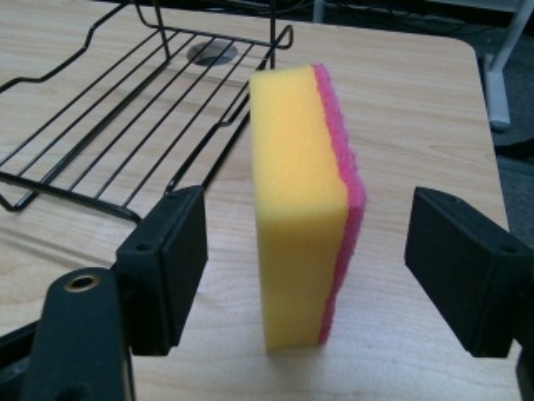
width across the sponge at (304, 201) (cm) ... 2.8
the sponge at (304, 201) or the table at (418, 107) farther away ... table
